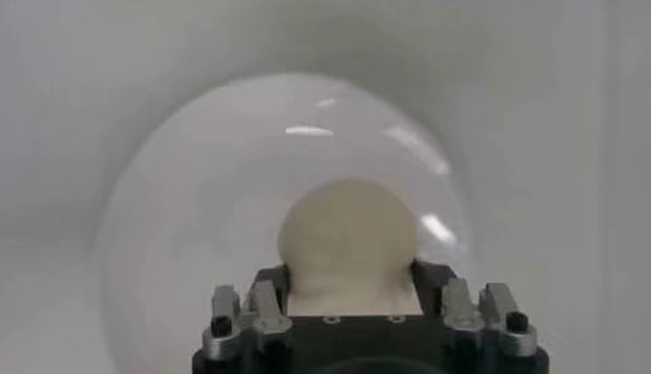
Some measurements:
Q: Depth estimate for pixel <187, 117>, please. Answer in millimeters. Write numbers in words.
A: Three hundred forty-six millimetres.
Q: Need depth of pixel <399, 101> from the camera. Answer in millimeters. Write numbers in words.
A: Four hundred fifteen millimetres.
Q: How far away from the viewer does pixel <527, 41> sit? Answer in millimeters. Write numbers in words.
A: Four hundred fifty millimetres.
Q: Which of pixel <572, 3> and pixel <195, 313> is at the front, depth-wise?
A: Pixel <195, 313>.
Q: Pixel <187, 117> is how far from pixel <40, 359>? Answer in millimeters. Write numbers in words.
A: Two hundred thirteen millimetres.
Q: Report the depth value at pixel <40, 359>. Answer in millimeters. Write numbers in words.
A: Three hundred forty-two millimetres.
Q: distance pixel <572, 3> and pixel <527, 41>
Answer in millimeters. Write numbers in words.
A: Seventy-four millimetres.
Q: Estimate, in the real 3D scene, the distance from pixel <399, 101> to pixel <63, 57>. Answer in millimeters. Write numbers in words.
A: Two hundred eighty-one millimetres.
